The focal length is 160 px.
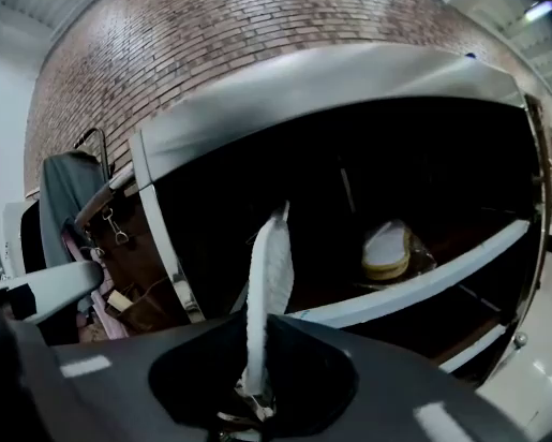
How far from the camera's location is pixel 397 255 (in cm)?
21.7

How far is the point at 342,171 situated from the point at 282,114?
1.517ft

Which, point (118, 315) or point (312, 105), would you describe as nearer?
point (312, 105)

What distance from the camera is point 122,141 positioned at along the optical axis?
0.593 m

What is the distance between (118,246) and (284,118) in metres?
0.326

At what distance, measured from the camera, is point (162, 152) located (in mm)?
150

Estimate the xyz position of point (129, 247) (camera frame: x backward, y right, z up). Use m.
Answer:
(-0.209, -0.247, -0.042)

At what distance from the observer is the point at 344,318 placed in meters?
0.184

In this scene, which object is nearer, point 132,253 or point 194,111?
point 194,111

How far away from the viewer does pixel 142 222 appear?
0.672 ft

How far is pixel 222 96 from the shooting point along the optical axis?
5.47 inches

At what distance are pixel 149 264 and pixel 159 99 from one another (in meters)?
0.840

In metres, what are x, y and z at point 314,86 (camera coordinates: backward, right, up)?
(-0.131, 0.039, 0.129)

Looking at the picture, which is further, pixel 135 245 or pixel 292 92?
pixel 135 245

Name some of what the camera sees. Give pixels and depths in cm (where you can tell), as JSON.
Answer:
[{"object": "cart", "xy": [344, 77]}, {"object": "tan sole", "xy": [387, 249], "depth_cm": 23.7}, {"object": "shelf", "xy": [400, 291], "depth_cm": 17.7}, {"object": "slipper", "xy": [269, 269]}]

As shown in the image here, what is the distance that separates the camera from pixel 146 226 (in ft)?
0.674

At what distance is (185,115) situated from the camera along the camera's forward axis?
0.471 feet

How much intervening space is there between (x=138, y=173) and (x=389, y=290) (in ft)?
1.162
